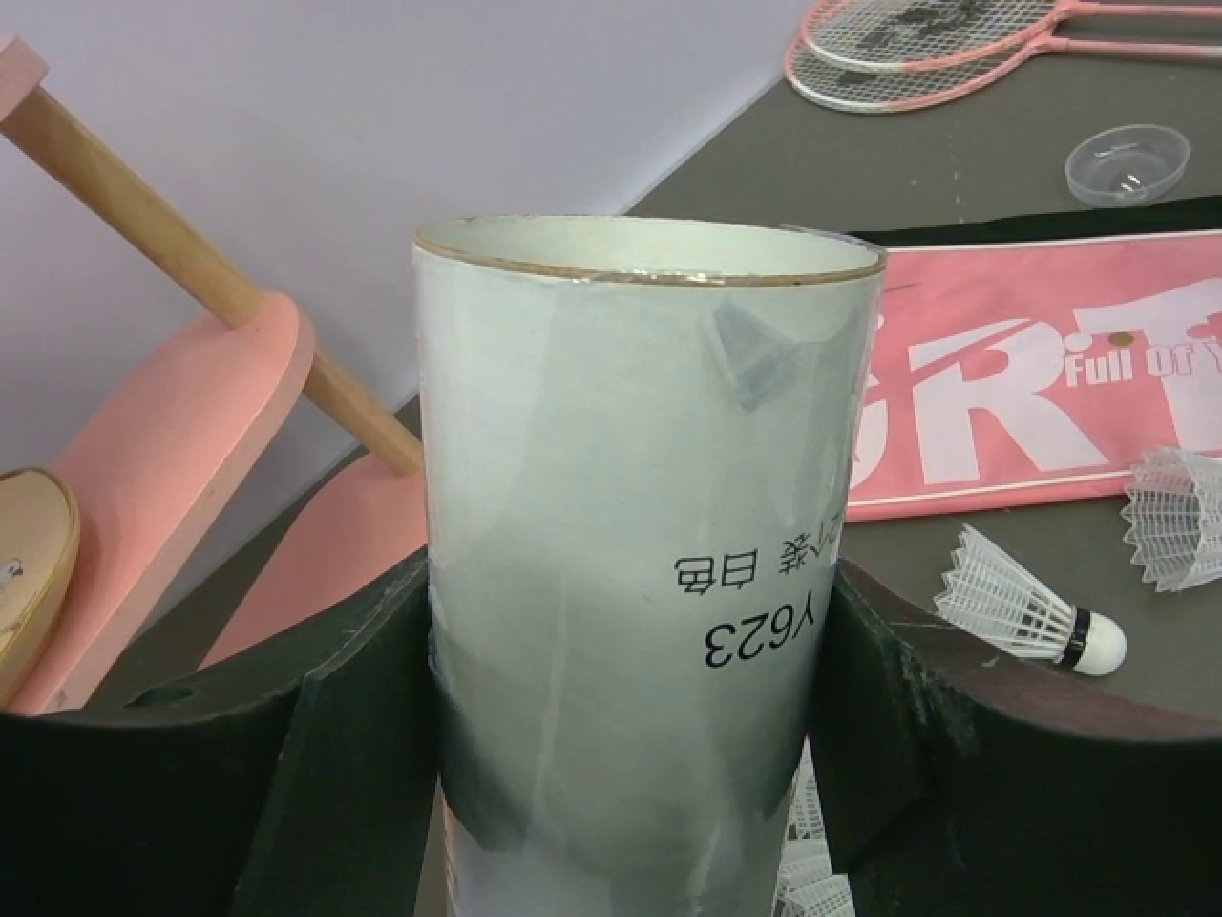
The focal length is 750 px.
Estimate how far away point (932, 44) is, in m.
0.618
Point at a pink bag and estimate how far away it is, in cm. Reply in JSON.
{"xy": [1033, 367], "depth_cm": 40.0}
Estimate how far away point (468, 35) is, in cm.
59.1
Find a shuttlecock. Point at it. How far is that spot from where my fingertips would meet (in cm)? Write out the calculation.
Where the fingertips would meet: pixel (625, 556), depth ~ 14.9 cm
Shuttlecock: pixel (995, 600), depth ~ 32.0 cm
Ahead = object depth - fingertip depth = 32.0 - 14.9 = 17.1 cm
Right of the fingertips ~ 16.1 cm
Down from the fingertips ~ 4.2 cm
Total distance = sqrt(ahead**2 + right**2 + down**2) = sqrt(17.1**2 + 16.1**2 + 4.2**2) = 23.9 cm
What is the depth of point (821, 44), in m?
0.680
